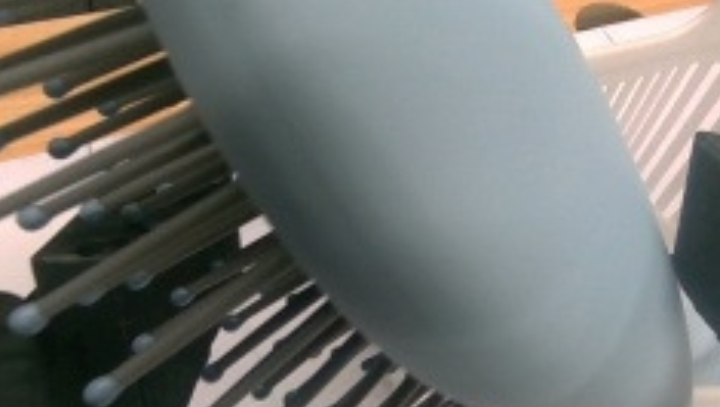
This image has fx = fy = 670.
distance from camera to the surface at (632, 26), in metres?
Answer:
The depth is 0.334 m.
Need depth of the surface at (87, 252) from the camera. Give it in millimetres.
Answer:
That's 79 mm.
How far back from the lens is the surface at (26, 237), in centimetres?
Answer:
It's roughly 23.5 cm from the lens.
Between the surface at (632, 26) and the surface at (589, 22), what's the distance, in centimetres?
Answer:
That's roughly 2.2 cm.
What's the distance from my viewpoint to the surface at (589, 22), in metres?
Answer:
Around 0.345 m.
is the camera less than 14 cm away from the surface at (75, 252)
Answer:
yes
